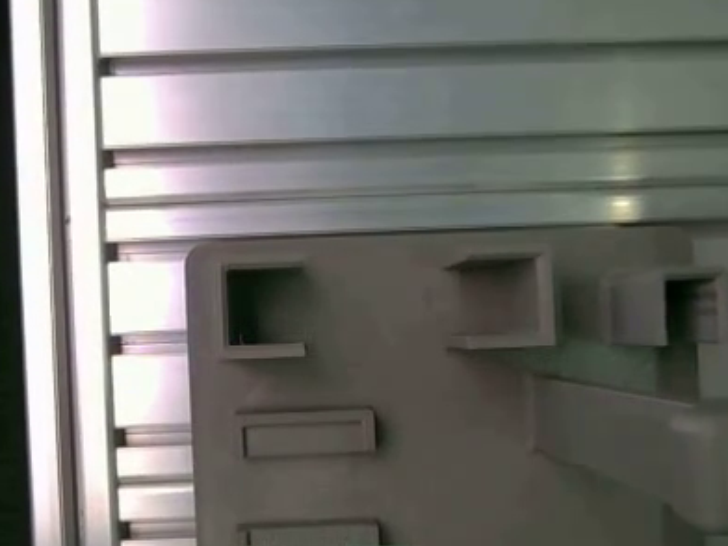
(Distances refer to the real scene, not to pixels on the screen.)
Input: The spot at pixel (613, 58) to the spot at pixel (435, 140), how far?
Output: 8.7 centimetres
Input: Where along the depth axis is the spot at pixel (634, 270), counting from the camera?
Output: 32.8 centimetres
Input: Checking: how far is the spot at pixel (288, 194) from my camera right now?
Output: 32.1 centimetres
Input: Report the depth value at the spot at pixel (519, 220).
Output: 33.1 centimetres
